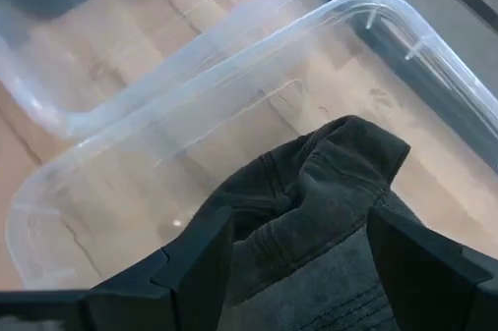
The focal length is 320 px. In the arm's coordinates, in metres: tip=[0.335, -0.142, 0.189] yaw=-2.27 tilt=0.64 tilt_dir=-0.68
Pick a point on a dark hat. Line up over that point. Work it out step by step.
Dark hat: at (307, 210)
Where the gripper would land: (297, 241)
Error right in the image ≈ 0.007 m
Error up in the image ≈ 0.019 m
Image right, in the arm's axes = (cos(yaw), sin(yaw)) = (cos(-2.27), sin(-2.27)) = (-0.644, -0.765)
Image up, in the arm's axes = (-sin(yaw), cos(yaw)) = (0.765, -0.644)
Move = error right * image right + error up * image up = 0.007 * (-0.644, -0.765) + 0.019 * (0.765, -0.644) = (0.010, -0.018) m
New position = tip + move = (0.335, -0.142) + (0.010, -0.018) = (0.345, -0.160) m
Length of the move = sqrt(0.010^2 + (-0.018)^2) = 0.021 m
Lined up before the move (within 0.02 m)? 0.021 >= 0.02, so no
